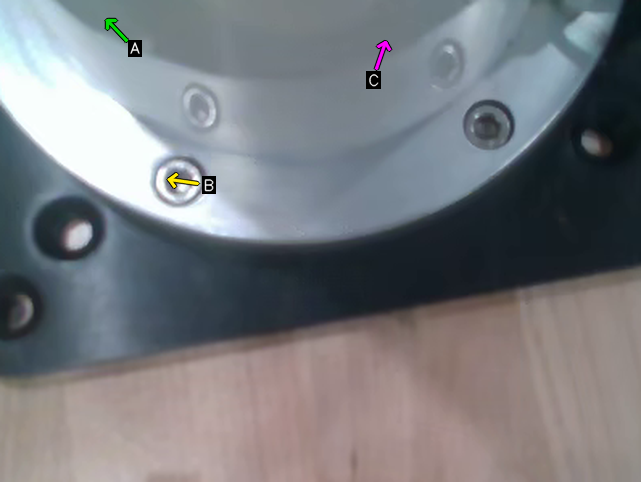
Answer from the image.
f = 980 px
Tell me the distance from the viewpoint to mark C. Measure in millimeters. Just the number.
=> 138
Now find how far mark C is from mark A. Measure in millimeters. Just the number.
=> 37
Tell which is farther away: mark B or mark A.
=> mark B
